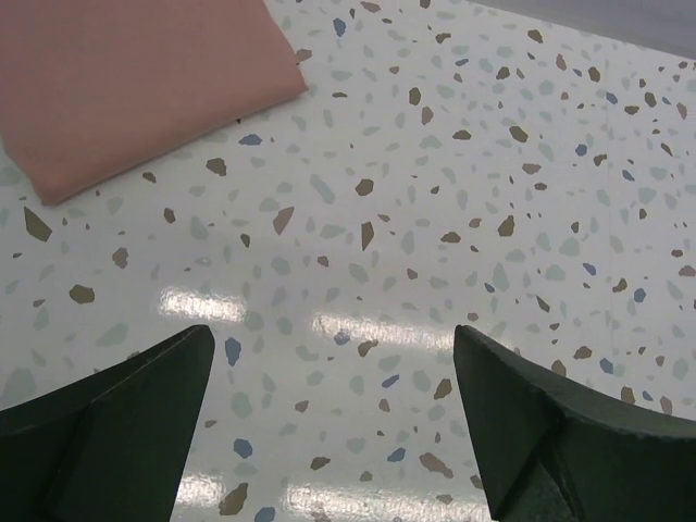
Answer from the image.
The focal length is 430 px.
- Estimate the real-world distance between point (680, 308) and point (628, 228).
- Approximately 9.2 cm
- I'd like the distance from the camera to point (651, 399).
- Approximately 38.7 cm
- Range to point (680, 308)?
- Approximately 41.4 cm
- Looking at this photo, what's the depth of point (230, 468)?
- Approximately 31.5 cm
